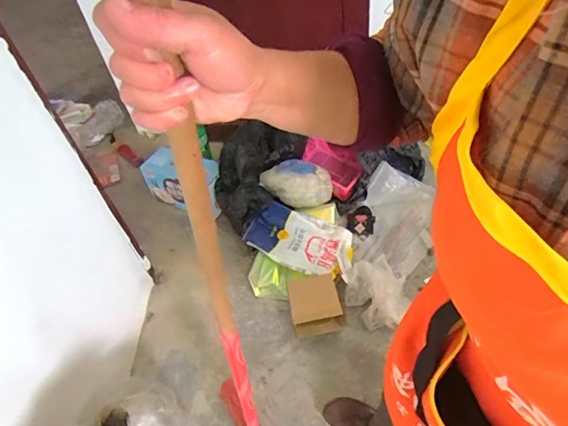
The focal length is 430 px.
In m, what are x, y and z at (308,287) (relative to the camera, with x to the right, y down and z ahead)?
(0.073, 0.223, 1.283)

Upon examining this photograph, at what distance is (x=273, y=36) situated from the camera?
1.521m

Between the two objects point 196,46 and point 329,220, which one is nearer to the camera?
point 196,46

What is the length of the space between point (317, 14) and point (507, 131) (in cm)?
162.2

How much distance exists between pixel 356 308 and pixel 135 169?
4.064 feet

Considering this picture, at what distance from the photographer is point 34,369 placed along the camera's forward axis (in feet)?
4.476

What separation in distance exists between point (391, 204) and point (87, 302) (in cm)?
108.5

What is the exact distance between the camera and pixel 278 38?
153.9 cm

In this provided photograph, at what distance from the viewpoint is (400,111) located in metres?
0.369

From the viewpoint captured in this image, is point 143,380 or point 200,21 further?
point 143,380

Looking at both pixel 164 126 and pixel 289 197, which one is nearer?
pixel 164 126

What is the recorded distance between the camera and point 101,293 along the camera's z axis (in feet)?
4.570

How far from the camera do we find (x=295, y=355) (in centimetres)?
124.6

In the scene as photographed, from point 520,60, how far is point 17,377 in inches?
61.91

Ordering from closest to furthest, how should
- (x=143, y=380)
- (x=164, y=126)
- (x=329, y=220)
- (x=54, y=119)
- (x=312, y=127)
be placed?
(x=164, y=126) → (x=312, y=127) → (x=54, y=119) → (x=143, y=380) → (x=329, y=220)

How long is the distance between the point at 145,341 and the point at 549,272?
135.7 cm

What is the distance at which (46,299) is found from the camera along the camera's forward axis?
4.212 feet

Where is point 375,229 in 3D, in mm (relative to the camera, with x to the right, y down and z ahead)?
(322, 58, 1501)

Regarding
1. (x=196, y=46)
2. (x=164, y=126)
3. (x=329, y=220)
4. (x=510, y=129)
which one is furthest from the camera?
(x=329, y=220)

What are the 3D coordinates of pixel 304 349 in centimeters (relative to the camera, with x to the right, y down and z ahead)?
(5.9, 40.0, 125.2)

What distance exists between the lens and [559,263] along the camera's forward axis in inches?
6.69

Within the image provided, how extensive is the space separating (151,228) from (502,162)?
1.521m

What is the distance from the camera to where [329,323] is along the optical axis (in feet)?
4.180
